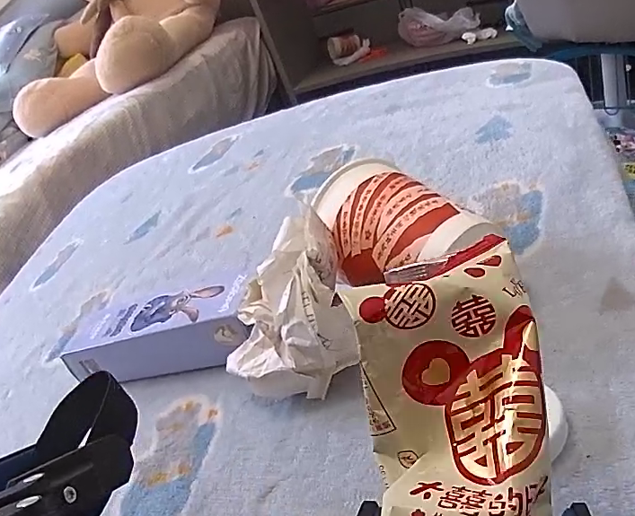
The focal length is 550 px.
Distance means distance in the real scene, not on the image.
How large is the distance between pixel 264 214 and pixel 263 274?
198 millimetres

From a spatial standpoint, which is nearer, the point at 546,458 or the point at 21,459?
the point at 546,458

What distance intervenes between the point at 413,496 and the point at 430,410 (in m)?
0.021

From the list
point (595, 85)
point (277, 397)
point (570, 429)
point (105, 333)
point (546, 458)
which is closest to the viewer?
point (546, 458)

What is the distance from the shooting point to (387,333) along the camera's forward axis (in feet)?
0.407

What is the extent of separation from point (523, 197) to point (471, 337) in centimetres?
23.4

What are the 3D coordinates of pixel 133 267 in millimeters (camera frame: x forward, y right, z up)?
(479, -166, -2)

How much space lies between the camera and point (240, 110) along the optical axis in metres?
1.511

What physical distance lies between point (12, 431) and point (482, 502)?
1.255 ft

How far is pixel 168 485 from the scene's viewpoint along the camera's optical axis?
24.7 cm

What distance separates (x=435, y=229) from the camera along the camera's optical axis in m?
0.232

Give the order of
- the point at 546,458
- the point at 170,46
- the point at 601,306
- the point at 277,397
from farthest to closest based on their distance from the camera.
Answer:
the point at 170,46 > the point at 277,397 > the point at 601,306 > the point at 546,458

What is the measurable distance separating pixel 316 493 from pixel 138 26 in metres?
1.276

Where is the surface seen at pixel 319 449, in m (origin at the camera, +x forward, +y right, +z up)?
(0.227, -0.001, -0.081)

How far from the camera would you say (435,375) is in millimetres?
120

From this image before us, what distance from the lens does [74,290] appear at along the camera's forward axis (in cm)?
51.0

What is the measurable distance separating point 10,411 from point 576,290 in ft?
1.360

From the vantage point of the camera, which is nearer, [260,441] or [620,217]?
[260,441]

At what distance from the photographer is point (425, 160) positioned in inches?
16.56

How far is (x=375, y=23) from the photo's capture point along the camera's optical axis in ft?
5.125

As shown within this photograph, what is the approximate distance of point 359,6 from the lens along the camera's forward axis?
156.2 centimetres

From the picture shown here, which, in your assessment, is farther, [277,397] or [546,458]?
[277,397]

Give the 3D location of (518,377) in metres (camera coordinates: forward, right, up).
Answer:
(0.110, 0.043, -0.025)
